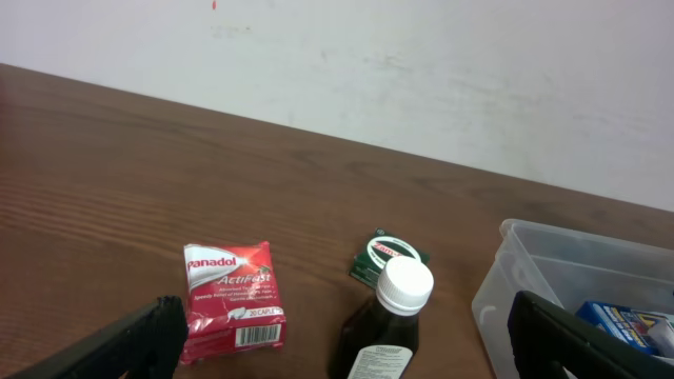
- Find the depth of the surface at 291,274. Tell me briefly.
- Around 326 mm.
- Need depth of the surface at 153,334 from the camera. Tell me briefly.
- Roughly 80 mm from the viewpoint.
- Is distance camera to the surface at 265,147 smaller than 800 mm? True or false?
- True.
